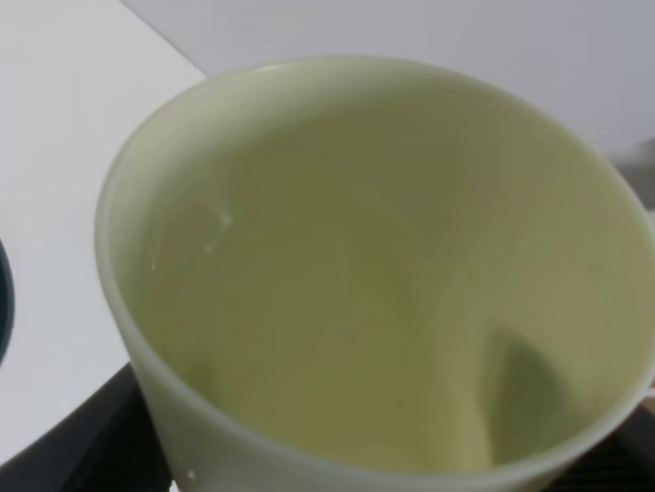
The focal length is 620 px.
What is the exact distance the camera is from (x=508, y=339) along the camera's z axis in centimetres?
12.9

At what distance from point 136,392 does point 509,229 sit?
77 millimetres

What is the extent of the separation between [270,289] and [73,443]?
70mm

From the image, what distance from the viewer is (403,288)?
5.93 inches

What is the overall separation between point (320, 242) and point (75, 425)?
0.073 metres

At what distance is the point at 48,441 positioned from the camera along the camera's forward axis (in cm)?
8.4

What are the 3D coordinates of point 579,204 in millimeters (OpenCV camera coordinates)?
(45, -8, 113)

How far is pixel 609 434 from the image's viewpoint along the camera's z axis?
9.1 centimetres

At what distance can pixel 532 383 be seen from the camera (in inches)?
4.59

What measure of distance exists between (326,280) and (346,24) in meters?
0.333

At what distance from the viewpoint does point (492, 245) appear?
130 millimetres

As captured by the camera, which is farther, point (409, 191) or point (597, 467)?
point (409, 191)

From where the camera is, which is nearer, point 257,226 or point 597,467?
point 597,467

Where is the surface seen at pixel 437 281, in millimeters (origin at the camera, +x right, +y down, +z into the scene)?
(25, 8, 144)

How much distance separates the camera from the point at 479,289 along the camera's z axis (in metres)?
0.136

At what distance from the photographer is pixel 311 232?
0.476 feet

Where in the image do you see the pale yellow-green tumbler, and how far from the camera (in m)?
[379, 276], 0.152 m
